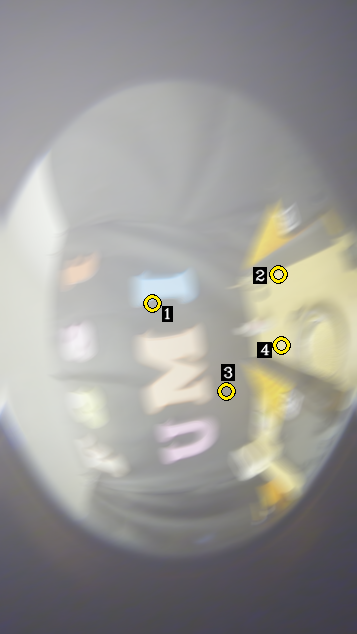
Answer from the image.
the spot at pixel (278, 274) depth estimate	51.9 centimeters
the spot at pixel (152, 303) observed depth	75.4 centimeters
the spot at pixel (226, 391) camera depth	70.7 centimeters
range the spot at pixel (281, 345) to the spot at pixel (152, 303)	69.7 centimeters
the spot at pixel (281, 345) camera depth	53.7 centimeters
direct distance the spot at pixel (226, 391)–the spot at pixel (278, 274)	61.1 centimeters
